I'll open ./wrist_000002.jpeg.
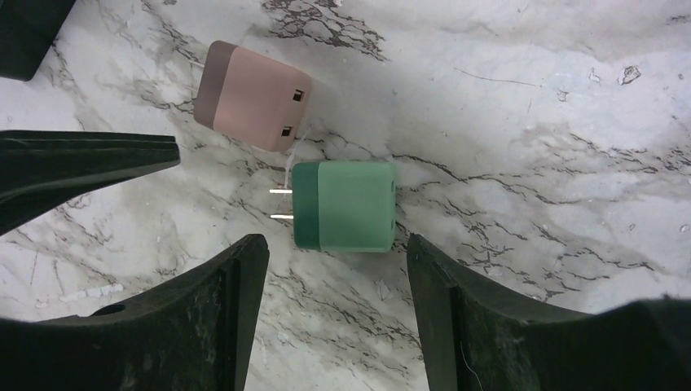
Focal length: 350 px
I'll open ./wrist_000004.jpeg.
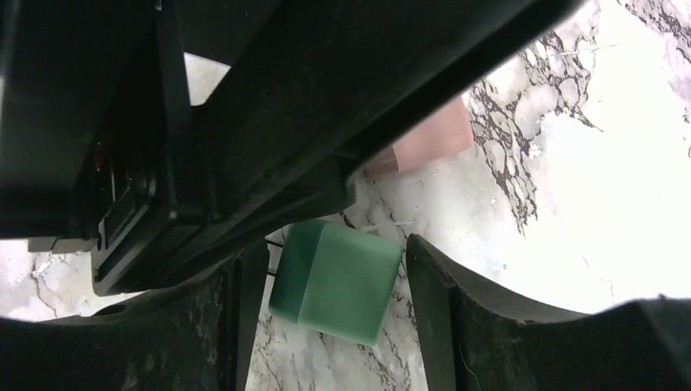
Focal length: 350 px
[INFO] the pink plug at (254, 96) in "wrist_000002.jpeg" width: 2 inches.
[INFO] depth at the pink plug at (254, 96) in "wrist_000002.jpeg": 6 inches.
